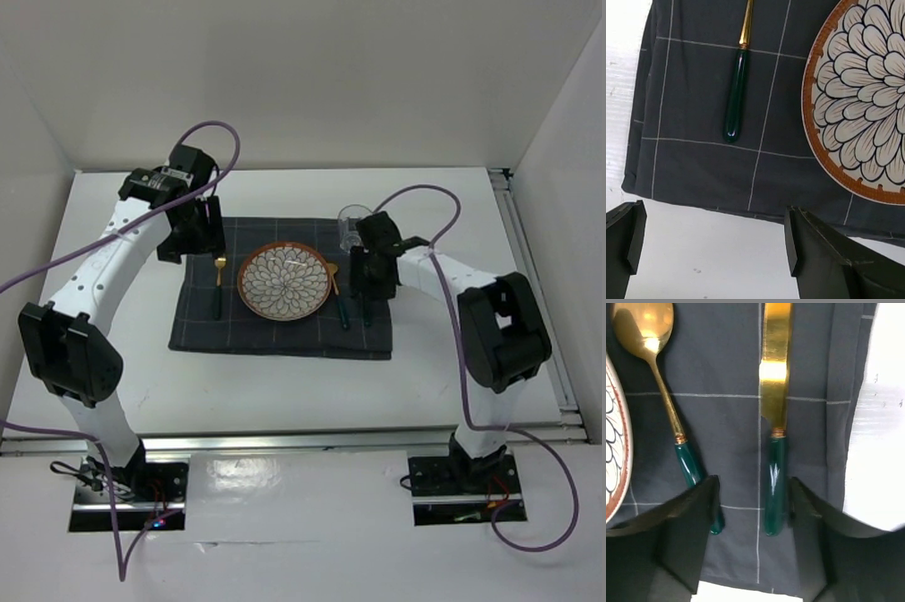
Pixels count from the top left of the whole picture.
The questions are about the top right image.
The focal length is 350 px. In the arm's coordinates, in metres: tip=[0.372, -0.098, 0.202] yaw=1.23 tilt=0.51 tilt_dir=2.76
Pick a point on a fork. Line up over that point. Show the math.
Fork: at (735, 90)
Going straight down, the gripper lands at: (717, 117)
Error right in the picture ≈ 0.016 m
Error up in the picture ≈ 0.025 m
Picture right, in the arm's axes = (cos(yaw), sin(yaw)) = (cos(1.23), sin(1.23)) = (0.334, 0.942)
Picture up, in the arm's axes = (-sin(yaw), cos(yaw)) = (-0.942, 0.334)
Move = error right × picture right + error up × picture up = 0.016 × (0.334, 0.942) + 0.025 × (-0.942, 0.334) = (-0.018, 0.023) m
Target = tip + move = (0.372, -0.098) + (-0.018, 0.023) = (0.354, -0.075) m
Length of the move = √((-0.018)² + 0.023²) = 0.029 m
Lined up already (within 0.02 m)? 0.029 ≥ 0.02, so no
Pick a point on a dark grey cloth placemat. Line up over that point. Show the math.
Dark grey cloth placemat: at (700, 161)
Going straight down, the gripper lands at: (717, 117)
Error right in the picture ≈ -0.017 m
Error up in the picture ≈ -0.043 m
Picture right, in the arm's axes = (cos(yaw), sin(yaw)) = (cos(1.23), sin(1.23)) = (0.334, 0.942)
Picture up, in the arm's axes = (-sin(yaw), cos(yaw)) = (-0.942, 0.334)
Move = error right × picture right + error up × picture up = -0.017 × (0.334, 0.942) + (-0.043) × (-0.942, 0.334) = (0.035, -0.030) m
Target = tip + move = (0.372, -0.098) + (0.035, -0.030) = (0.407, -0.128) m
Length of the move = √(0.035² + (-0.030)²) = 0.046 m
Lined up already (within 0.02 m)? 0.046 ≥ 0.02, so no
